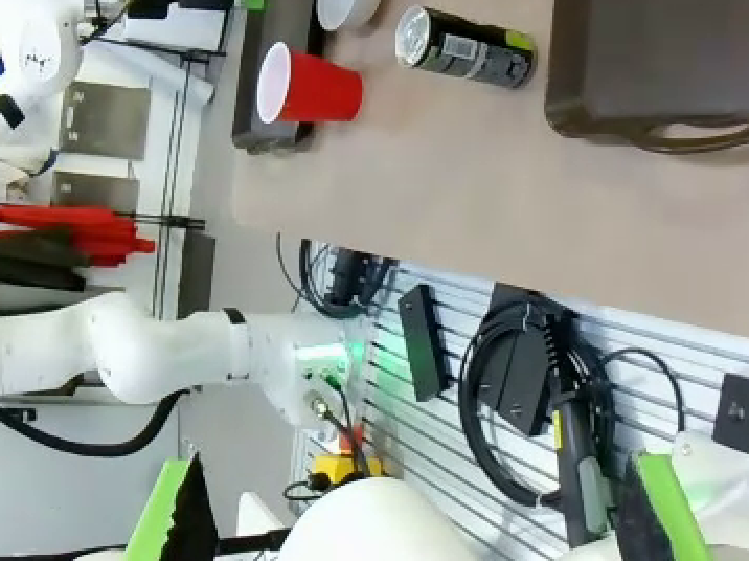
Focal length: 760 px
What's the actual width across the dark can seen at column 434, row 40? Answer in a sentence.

The width of the dark can seen at column 434, row 40 is 46 millimetres.

